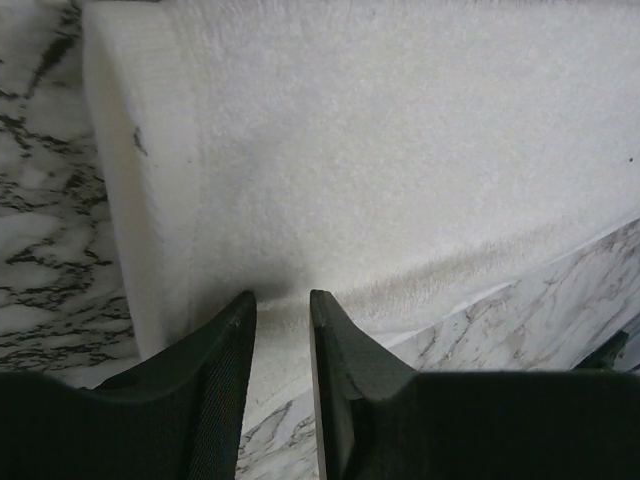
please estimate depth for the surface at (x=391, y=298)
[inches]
Approximately 7.9 inches.
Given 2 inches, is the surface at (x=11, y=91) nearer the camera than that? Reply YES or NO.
NO.
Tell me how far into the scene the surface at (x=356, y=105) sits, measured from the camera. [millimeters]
Close to 145 millimeters.
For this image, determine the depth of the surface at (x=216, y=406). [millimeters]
81 millimeters from the camera.
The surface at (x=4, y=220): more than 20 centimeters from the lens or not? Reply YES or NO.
NO.
